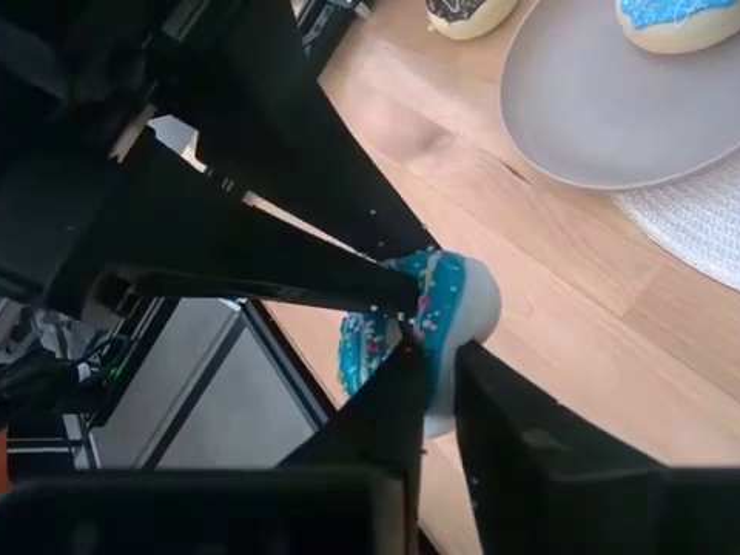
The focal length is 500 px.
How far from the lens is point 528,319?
324mm

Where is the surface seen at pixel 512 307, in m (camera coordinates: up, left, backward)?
(-0.020, -0.097, -0.333)

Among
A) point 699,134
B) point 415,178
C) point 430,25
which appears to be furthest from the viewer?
point 430,25

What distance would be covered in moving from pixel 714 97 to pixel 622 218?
0.08 metres

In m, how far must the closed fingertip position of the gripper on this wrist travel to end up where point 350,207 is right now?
0.04

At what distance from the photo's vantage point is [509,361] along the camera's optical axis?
1.066 ft

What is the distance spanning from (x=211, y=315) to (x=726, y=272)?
0.48 meters

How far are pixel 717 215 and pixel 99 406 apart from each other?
693 mm

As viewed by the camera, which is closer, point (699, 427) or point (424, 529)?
point (699, 427)

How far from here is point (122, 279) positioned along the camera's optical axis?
0.10 meters

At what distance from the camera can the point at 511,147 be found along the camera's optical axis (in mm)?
366

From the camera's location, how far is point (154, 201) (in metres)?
0.09

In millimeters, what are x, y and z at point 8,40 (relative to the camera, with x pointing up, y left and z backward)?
(37, 57, -81)

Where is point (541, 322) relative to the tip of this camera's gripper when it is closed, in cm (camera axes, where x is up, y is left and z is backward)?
(-1.1, -9.4, -20.8)

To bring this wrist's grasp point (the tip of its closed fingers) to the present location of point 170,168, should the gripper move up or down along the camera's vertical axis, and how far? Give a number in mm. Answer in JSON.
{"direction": "up", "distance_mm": 37}

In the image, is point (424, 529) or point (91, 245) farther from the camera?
point (424, 529)

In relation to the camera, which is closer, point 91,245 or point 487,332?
point 91,245

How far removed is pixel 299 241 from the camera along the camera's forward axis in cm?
10.6

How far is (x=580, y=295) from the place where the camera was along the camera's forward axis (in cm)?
30.4

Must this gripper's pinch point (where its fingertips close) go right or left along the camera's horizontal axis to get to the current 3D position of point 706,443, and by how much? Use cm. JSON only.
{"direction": "right", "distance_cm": 15.4}

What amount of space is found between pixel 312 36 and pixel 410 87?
6.00 inches

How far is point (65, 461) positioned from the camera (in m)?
2.48

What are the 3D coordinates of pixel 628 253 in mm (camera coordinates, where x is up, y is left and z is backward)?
(14, -156, -292)

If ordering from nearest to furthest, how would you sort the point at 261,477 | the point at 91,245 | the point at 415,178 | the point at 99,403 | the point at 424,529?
1. the point at 261,477
2. the point at 91,245
3. the point at 424,529
4. the point at 415,178
5. the point at 99,403

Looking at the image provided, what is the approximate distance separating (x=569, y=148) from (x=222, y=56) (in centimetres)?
28.8

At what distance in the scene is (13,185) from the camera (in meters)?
0.08

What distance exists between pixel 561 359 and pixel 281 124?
0.25m
